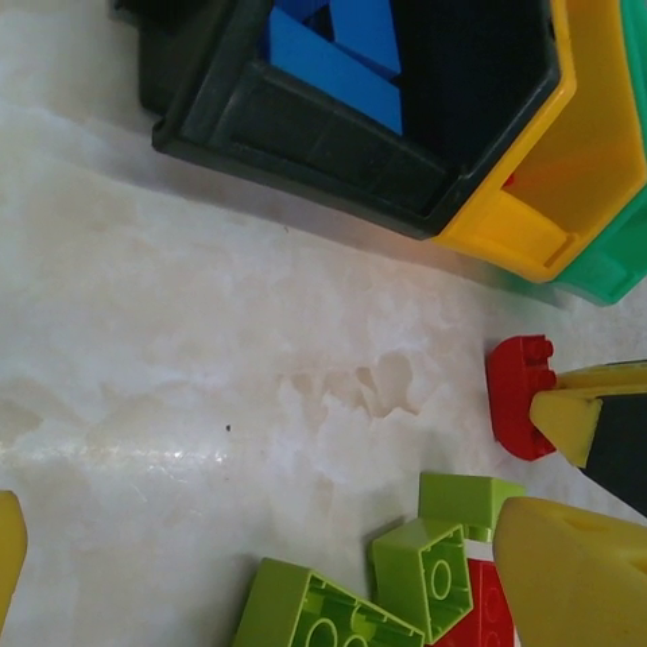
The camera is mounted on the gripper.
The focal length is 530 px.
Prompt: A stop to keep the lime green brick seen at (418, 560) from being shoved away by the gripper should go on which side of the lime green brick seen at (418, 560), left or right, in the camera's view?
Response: right

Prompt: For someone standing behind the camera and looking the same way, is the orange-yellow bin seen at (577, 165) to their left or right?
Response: right

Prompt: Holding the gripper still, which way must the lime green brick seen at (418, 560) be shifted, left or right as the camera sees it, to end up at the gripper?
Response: left

